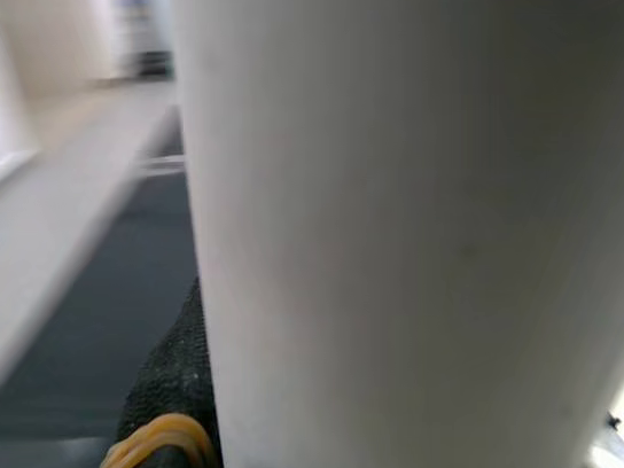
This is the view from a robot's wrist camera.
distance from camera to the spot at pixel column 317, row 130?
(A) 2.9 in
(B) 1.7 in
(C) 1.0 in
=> B
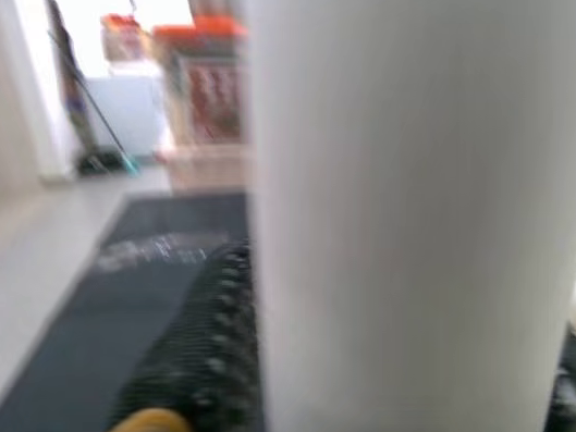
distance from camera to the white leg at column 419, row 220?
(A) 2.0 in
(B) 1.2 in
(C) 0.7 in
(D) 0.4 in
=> A
